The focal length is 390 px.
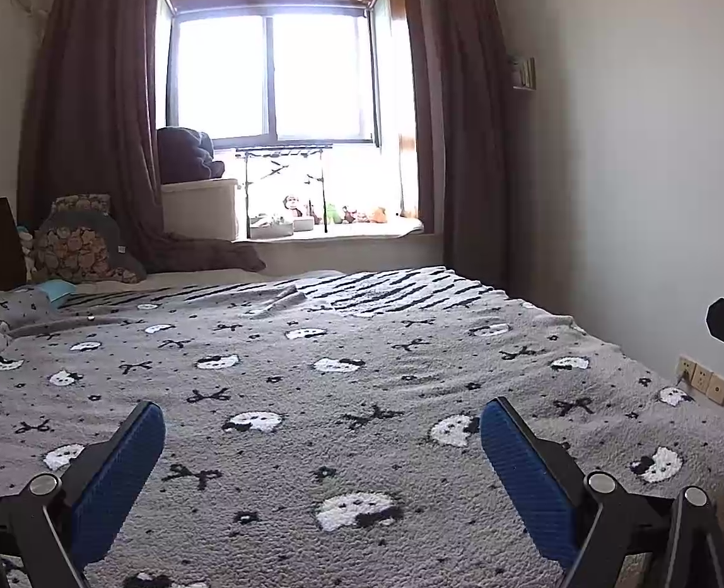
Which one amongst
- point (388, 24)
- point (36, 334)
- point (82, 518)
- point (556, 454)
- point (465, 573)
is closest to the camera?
point (82, 518)

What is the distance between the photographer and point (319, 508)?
1.312ft

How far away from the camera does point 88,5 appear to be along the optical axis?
1185 mm

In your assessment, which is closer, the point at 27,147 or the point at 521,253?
the point at 27,147

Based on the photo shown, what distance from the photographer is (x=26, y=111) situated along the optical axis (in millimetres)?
1226

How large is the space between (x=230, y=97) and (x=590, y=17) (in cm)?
219.6

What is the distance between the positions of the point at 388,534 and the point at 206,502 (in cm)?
21.9

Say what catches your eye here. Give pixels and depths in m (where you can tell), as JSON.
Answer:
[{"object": "window sill", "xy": [338, 228]}, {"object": "bed", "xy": [324, 365], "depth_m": 0.761}]

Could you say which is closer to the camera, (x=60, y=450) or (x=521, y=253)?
(x=60, y=450)

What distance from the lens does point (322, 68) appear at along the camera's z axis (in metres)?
2.368

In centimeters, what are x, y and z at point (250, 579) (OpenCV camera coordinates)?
(-10.0, 27.7, 28.9)

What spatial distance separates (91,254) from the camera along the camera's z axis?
4.656ft

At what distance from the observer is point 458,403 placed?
0.616 metres

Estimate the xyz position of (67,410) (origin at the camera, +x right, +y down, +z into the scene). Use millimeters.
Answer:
(-535, 218, 540)

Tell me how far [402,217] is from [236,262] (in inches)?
41.74

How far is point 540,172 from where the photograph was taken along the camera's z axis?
1.826 metres

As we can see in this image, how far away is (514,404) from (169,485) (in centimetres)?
54.0

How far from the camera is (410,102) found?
6.328 feet
